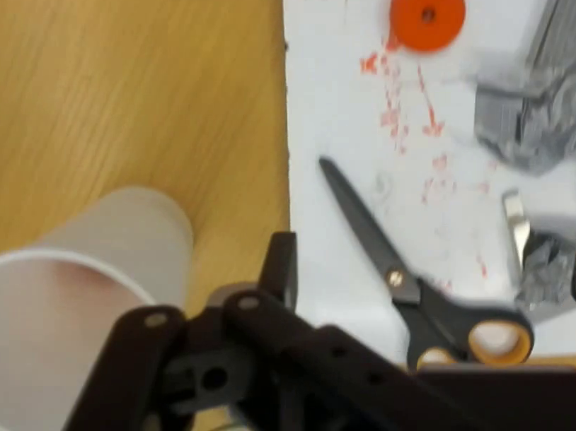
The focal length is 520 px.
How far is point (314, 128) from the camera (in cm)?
28.2
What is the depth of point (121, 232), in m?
0.208
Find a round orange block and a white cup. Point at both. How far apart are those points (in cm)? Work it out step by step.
Round orange block: at (427, 2), depth ~ 25.2 cm
White cup: at (34, 308), depth ~ 23.8 cm
Gap in the image plane ~ 23.3 cm
Depth gap = 25.2 - 23.8 = 1.4 cm
Straight-line distance = sqrt(gap in the image plane**2 + depth gap**2) = sqrt(23.3**2 + 1.4**2) = 23.3 cm
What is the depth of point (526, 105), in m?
0.278
